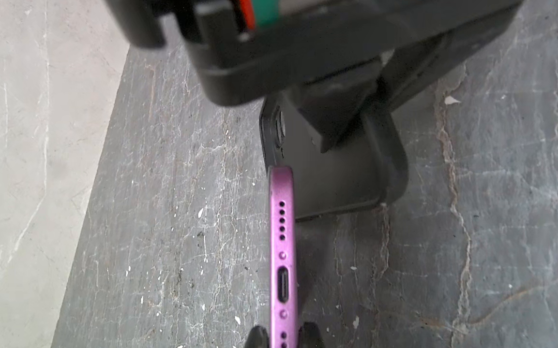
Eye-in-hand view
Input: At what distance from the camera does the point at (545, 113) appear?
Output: 13.9 centimetres.
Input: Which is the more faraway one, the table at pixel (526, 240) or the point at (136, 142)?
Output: The point at (136, 142).
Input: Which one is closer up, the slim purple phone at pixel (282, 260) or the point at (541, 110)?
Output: The slim purple phone at pixel (282, 260).
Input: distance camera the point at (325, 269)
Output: 20.1 centimetres.
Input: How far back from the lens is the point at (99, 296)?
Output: 43.3 centimetres.
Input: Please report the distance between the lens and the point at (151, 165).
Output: 40.8 centimetres.
